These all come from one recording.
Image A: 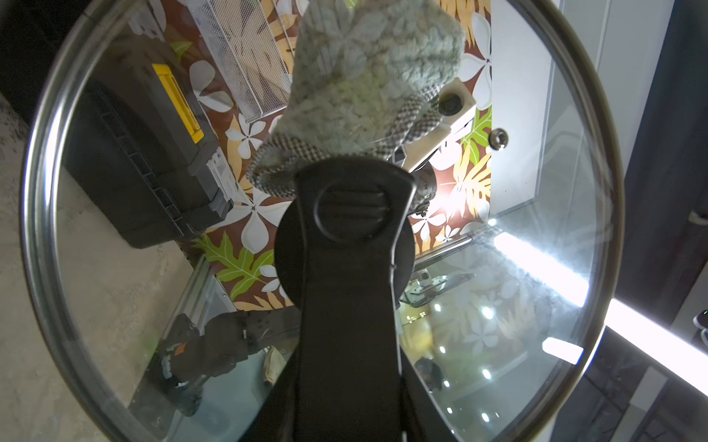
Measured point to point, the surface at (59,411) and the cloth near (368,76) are 47 centimeters apart.
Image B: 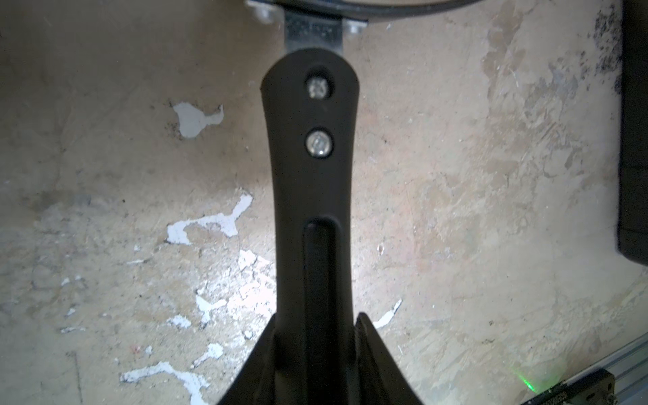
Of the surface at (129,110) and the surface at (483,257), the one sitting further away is the surface at (483,257).
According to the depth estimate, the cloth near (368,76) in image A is 13 centimeters from the camera.
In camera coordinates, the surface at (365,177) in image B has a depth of 18 centimeters.
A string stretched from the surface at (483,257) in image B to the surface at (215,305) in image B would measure 25 centimeters.
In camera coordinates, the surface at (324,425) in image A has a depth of 7 centimeters.
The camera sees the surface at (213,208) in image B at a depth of 16 centimeters.
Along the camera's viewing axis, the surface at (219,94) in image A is 57 centimeters out.
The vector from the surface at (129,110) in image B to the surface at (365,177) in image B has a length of 16 centimeters.
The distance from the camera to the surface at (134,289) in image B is 16 centimeters.
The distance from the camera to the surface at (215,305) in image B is 17 centimeters.
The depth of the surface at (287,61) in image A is 58 centimeters.
